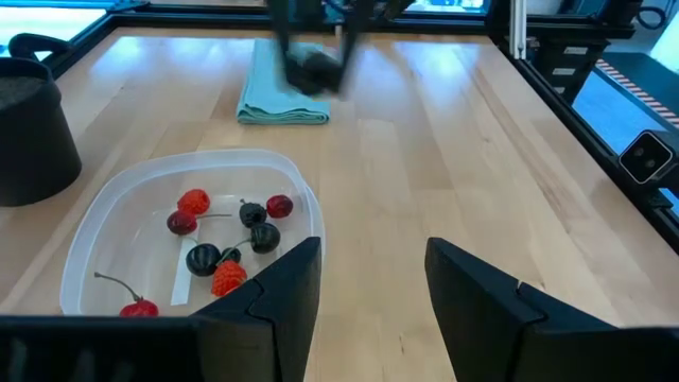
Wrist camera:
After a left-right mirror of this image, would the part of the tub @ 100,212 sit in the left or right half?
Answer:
right
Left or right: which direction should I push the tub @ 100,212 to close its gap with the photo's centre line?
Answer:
right
